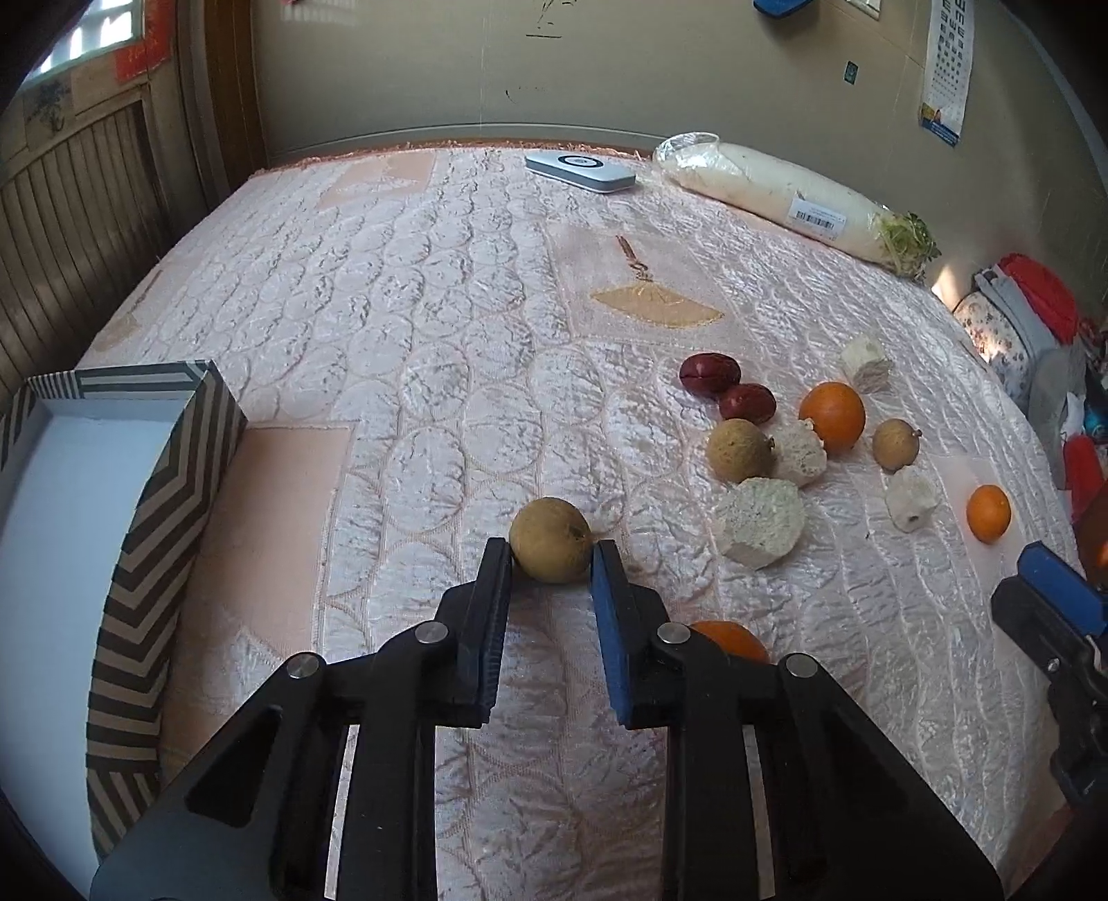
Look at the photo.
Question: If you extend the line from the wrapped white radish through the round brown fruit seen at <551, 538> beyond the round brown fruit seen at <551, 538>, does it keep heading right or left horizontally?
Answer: left

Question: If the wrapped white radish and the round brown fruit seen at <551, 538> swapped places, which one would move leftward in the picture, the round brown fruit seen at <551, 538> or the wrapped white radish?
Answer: the wrapped white radish

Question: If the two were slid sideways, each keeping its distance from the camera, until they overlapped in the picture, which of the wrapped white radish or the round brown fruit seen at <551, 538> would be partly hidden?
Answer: the wrapped white radish

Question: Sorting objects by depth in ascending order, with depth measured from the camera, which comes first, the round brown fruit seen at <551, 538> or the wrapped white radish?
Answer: the round brown fruit

